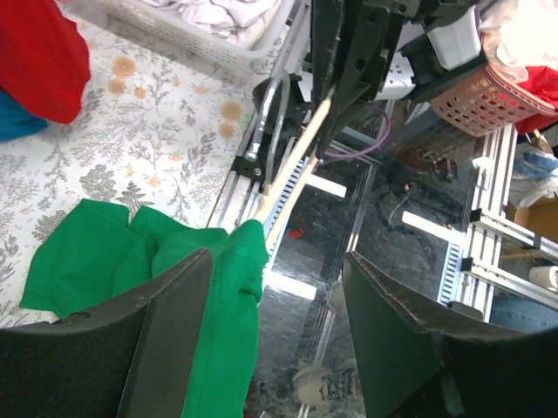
So how far away from us is point [296, 35] in this picture? -> 70.7 cm
Please tell me the depth of point [466, 200] as seen from the camera. -> 73.6 cm
Are the camera and point [439, 402] separated by more than 15 cm? Write 1 for yes and 0 for no. -> 0
Give me the depth of point [392, 140]. -> 71.7 cm
Which is farther out, point [76, 86] or point [123, 21]? -> point [123, 21]
Find the real distance, not the image one, between point [439, 402] and point [296, 35]. -> 76.3 cm
How far away does point [322, 241] sit from the point where this was shot? -> 63.0 cm
